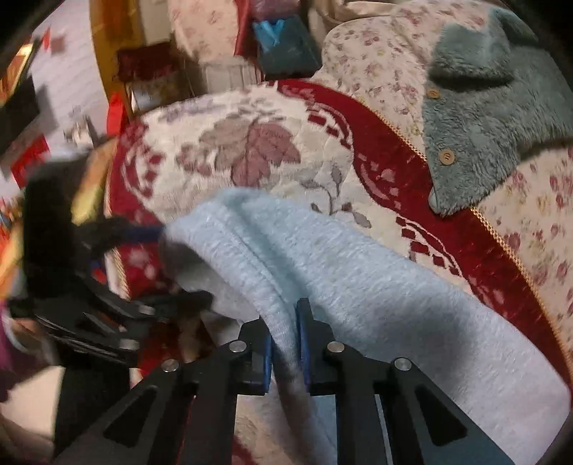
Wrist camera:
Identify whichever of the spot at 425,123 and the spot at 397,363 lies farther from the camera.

the spot at 425,123

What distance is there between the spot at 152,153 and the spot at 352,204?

12.5 inches

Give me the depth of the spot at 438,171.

10.6 inches

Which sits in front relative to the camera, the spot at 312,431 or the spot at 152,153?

the spot at 312,431

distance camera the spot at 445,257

9.7 inches

